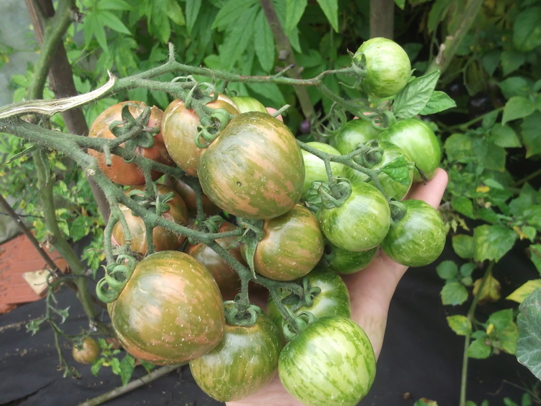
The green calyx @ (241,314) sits 226 mm from the camera.
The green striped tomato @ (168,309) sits 192 mm from the camera.
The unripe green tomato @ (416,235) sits 246 mm from the camera.
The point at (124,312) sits 191 mm from the camera.
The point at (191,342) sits 197 mm from the camera.
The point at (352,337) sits 217 mm from the camera.
